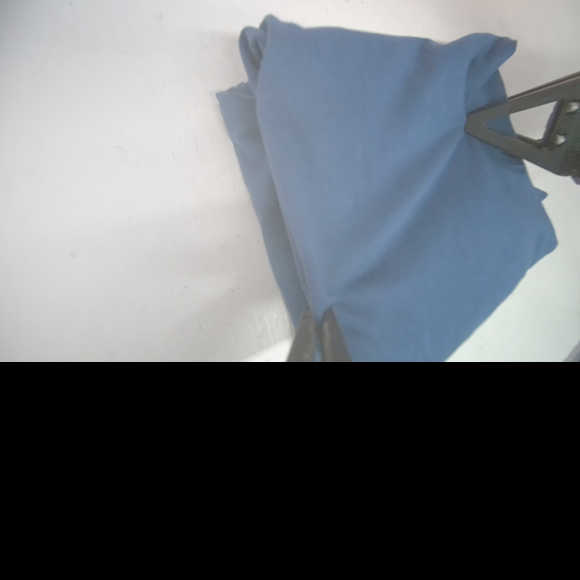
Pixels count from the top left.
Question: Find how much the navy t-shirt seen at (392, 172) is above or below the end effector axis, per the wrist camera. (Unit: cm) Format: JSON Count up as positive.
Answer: {"up_cm": 4.3}

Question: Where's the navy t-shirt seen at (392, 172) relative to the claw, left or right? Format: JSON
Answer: {"result": "right"}

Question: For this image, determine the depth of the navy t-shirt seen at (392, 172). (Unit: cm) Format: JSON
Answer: {"result_cm": 12.0}

